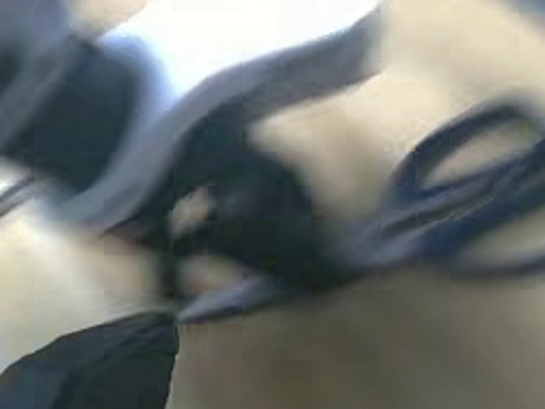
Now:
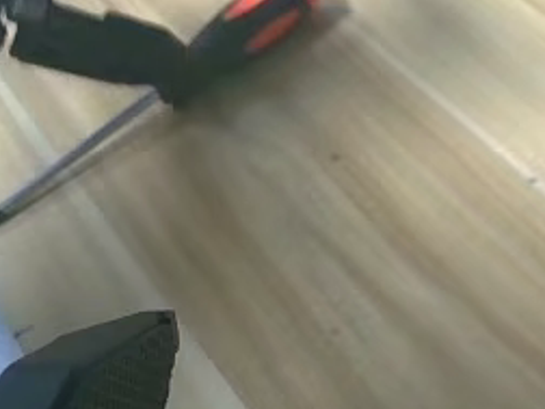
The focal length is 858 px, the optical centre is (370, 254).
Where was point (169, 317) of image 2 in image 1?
on the gripper
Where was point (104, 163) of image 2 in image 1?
hidden
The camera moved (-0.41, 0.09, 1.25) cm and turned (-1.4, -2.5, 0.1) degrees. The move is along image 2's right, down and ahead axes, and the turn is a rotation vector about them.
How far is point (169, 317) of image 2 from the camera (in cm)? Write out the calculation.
In image 1: it moves with the camera, so can't triangulate
Depth ≈ 10.4 cm
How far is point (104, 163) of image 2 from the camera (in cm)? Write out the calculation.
In image 1: hidden, so can't triangulate
Depth ≈ 36.3 cm
